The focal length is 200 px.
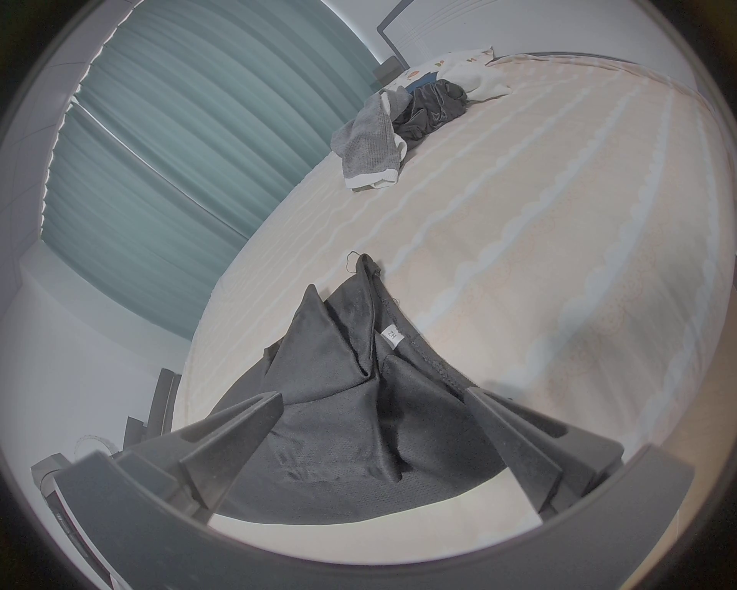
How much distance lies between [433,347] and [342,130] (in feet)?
1.494

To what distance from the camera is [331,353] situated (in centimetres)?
17.0

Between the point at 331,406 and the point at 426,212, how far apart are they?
0.215m

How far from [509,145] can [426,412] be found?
297 mm

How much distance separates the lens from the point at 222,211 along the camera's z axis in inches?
50.48

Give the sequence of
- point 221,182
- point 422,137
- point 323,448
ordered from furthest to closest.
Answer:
point 221,182
point 422,137
point 323,448

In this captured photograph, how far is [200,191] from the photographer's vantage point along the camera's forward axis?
3.670 ft

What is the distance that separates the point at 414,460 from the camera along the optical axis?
90 mm

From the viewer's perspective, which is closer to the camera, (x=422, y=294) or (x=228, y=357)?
(x=422, y=294)

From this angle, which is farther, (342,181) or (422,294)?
(342,181)

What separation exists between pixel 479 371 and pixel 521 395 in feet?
0.092

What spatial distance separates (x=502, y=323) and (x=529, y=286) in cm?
3.2

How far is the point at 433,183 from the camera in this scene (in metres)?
0.228

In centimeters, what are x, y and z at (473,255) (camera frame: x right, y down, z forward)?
(8.5, -3.2, 14.6)

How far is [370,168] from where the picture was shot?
31.1 cm

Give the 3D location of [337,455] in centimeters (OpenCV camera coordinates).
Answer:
(-2.1, 11.2, 11.6)

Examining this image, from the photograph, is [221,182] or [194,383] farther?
[221,182]

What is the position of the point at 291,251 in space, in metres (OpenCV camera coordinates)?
(-0.172, -0.100, 0.430)

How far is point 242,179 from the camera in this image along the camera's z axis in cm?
119.9

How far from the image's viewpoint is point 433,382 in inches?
4.51

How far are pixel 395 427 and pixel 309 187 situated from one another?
2.808 feet

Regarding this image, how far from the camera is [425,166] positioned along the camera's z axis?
263 millimetres

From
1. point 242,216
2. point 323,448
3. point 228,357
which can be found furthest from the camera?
point 242,216
